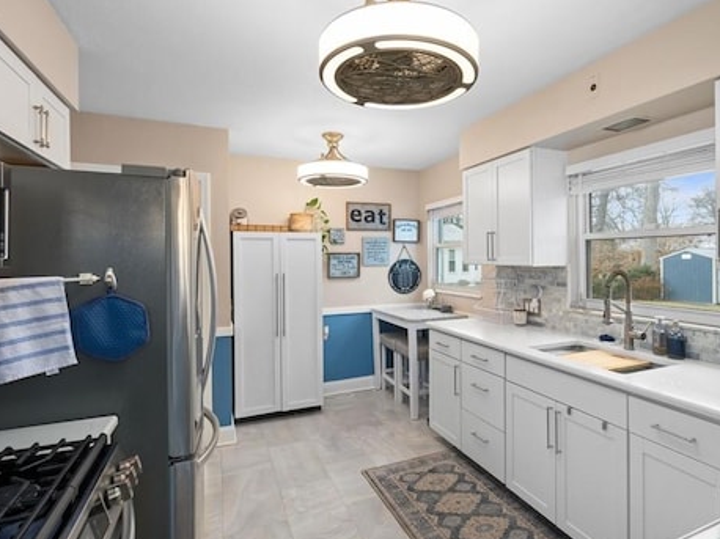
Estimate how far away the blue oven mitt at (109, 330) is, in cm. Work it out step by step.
Opposite edges: (71, 326), (149, 326)
Actual size ≈ 25.6 cm
Size in the image = 149 - 71 = 78 px
Focal length ≈ 410 px
Depth = focal length · actual size / size in the image = 410 · 25.6 / 78 = 134.6 cm
